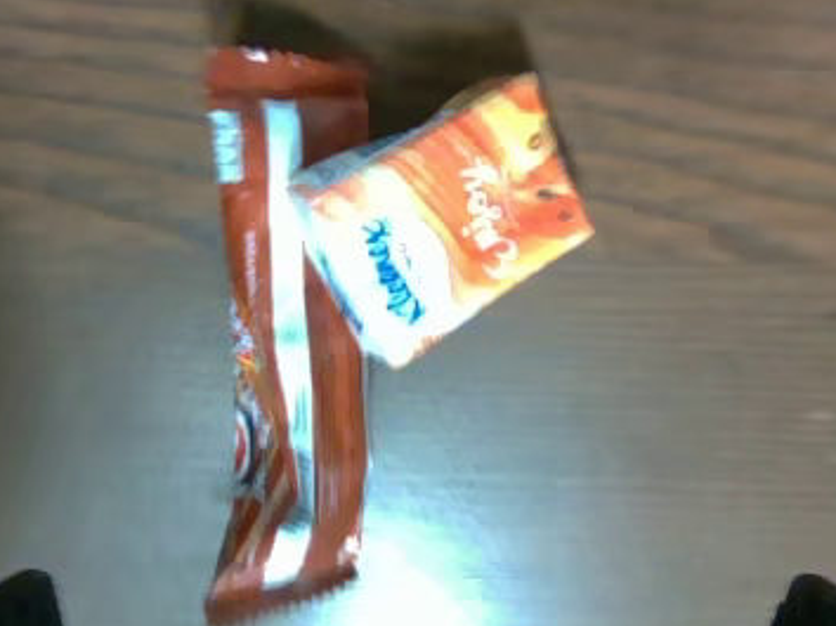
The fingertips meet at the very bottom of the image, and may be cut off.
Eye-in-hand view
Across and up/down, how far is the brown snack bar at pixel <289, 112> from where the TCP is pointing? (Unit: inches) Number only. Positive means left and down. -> 1.3, -1.5
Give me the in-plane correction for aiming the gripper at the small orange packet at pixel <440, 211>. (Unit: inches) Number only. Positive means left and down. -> -0.3, -0.6
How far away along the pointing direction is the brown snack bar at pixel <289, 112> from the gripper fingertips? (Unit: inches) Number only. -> 5.7
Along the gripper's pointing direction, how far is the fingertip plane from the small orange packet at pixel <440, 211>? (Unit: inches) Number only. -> 4.8
